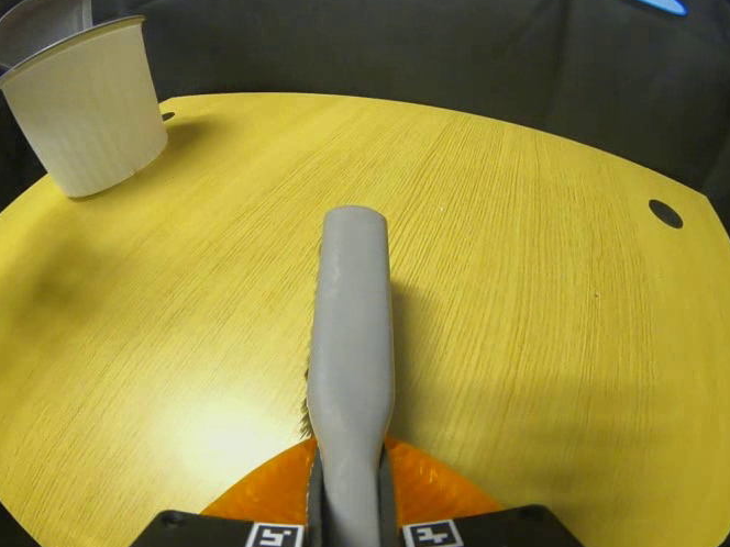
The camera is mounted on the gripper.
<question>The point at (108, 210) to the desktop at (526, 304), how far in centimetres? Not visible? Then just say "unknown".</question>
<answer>36.9 centimeters or so.</answer>
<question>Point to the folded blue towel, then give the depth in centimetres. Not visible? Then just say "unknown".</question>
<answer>unknown</answer>
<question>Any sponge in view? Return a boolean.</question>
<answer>false</answer>
